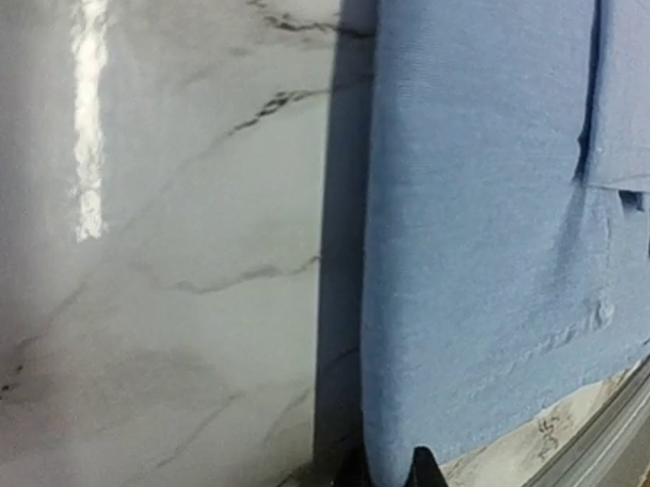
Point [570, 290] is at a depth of 0.124m.
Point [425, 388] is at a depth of 0.095m.
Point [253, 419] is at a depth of 0.076m.
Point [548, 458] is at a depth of 0.186m.
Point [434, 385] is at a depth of 0.097m.
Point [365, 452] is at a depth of 0.090m.
